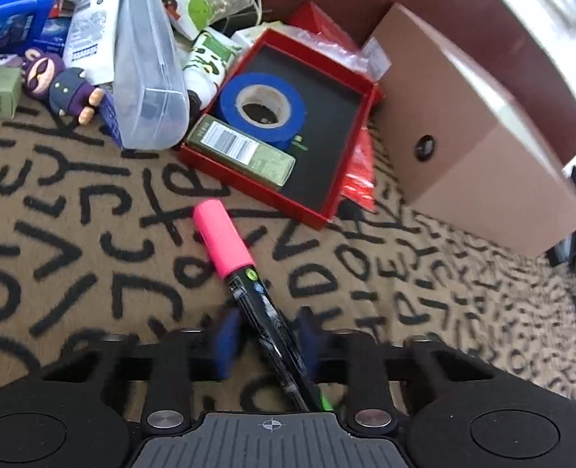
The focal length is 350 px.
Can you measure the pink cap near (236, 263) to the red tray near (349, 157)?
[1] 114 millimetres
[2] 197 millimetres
1
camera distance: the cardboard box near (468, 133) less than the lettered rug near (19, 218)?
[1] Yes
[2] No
2
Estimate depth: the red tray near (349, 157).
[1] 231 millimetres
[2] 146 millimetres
1
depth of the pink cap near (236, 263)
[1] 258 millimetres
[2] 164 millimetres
2
